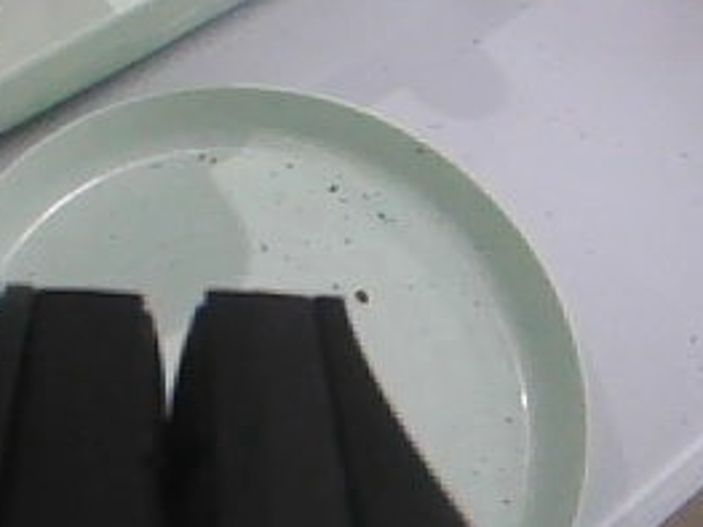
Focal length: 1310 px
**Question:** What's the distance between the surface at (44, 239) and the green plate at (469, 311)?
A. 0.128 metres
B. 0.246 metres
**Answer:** A

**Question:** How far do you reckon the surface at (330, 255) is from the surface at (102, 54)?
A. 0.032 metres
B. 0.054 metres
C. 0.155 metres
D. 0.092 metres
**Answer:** D

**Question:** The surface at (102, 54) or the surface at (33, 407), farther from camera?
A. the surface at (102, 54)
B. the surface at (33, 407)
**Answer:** A

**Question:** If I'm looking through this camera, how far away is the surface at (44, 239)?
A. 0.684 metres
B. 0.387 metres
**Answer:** B

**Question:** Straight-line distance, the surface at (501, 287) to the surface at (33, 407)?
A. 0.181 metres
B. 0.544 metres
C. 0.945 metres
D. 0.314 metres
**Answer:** D

